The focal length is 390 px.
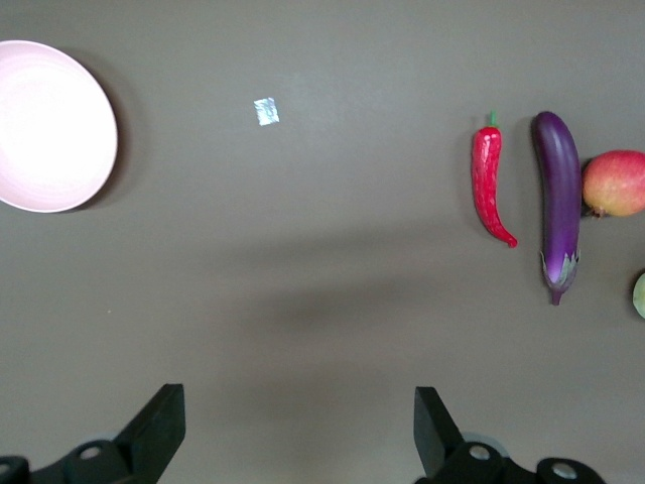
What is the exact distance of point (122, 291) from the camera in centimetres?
53.6

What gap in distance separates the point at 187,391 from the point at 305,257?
0.875ft

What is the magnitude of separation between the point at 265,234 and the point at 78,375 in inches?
13.80

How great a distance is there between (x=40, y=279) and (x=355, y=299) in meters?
0.434

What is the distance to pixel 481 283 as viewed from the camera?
529 millimetres

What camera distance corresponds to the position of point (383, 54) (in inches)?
18.51

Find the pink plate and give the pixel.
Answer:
(47, 125)

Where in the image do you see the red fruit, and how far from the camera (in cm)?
(613, 183), 44.2 cm

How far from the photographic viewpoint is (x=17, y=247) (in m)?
0.523

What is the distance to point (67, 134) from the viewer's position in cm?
48.4

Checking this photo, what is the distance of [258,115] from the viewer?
0.486 meters

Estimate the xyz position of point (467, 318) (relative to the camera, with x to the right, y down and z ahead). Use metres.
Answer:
(0.196, 0.099, 0.540)

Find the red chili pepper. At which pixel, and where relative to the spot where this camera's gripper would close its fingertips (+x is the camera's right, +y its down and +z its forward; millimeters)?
[490,183], offset (212, -140, 313)

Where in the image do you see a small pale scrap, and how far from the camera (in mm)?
(266, 111), 485 mm

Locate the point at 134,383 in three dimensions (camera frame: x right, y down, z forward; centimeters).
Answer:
(-27.9, 20.0, 56.6)

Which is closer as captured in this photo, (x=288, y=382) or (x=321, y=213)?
(x=321, y=213)

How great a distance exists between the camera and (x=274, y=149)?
495 mm

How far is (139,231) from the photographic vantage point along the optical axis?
518mm

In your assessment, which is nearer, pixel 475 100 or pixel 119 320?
pixel 475 100

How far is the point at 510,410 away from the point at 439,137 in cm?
40.7

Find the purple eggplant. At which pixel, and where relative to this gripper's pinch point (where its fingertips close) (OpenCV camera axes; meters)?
[557, 201], offset (0.297, -0.118, 0.314)

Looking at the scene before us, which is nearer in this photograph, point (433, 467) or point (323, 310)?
point (433, 467)
